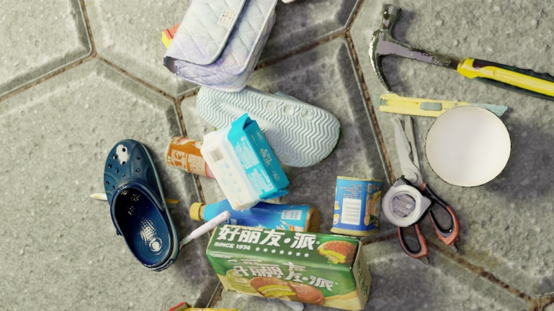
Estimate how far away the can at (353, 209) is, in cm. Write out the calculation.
Opposite edges: (358, 178), (353, 235)
Real size parallel to the image plane ≈ 8.7 cm
Size in the image = √((358 − 353)² + (235 − 178)²) = 57 px
Focal length ≈ 660 px
Distance from the camera = focal length × real size ÷ size in the image = 660 × 8.7 ÷ 57 = 100.7 cm
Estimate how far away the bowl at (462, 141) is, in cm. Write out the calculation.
Opposite edges: (424, 146), (511, 146)
Real size parallel to the image plane ≈ 12.4 cm
Size in the image = 511 − 424 = 87 px
Distance from the camera = focal length × real size ÷ size in the image = 660 × 12.4 ÷ 87 = 94.1 cm
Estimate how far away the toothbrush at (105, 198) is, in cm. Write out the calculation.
Opposite edges: (89, 196), (178, 200)
Real size parallel to the image plane ≈ 16.3 cm
Size in the image = √((178 − 89)² + (200 − 196)²) = 89 px
Distance from the camera = focal length × real size ÷ size in the image = 660 × 16.3 ÷ 89 = 120.9 cm
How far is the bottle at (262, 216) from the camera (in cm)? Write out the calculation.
Opposite edges: (189, 209), (319, 219)
Real size parallel to the image plane ≈ 21.5 cm
Size in the image = √((319 − 189)² + (219 − 209)²) = 130 px
Distance from the camera = focal length × real size ÷ size in the image = 660 × 21.5 ÷ 130 = 109.2 cm
